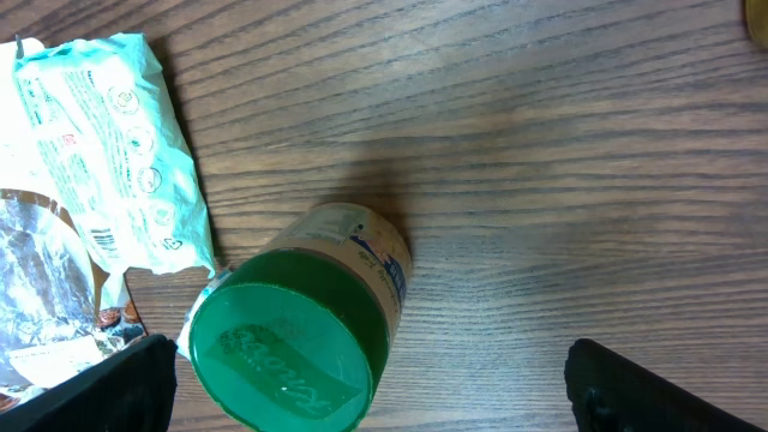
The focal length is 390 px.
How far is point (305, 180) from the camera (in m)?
0.194
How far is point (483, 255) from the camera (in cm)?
18.7
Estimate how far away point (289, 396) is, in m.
0.129
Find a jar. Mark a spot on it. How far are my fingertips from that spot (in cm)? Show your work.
Where the fingertips would meet: pixel (380, 357), depth ≈ 9.5 cm
Jar: pixel (292, 331), depth ≈ 12.2 cm
Forward = object depth - fingertip depth = 12.2 - 9.5 = 2.7 cm
Right of the fingertips ≈ -2.8 cm
Down from the fingertips ≈ 0.2 cm
Total distance = √(forward² + right² + down²) = √(2.7² + (-2.8)² + 0.2²) = 3.9 cm
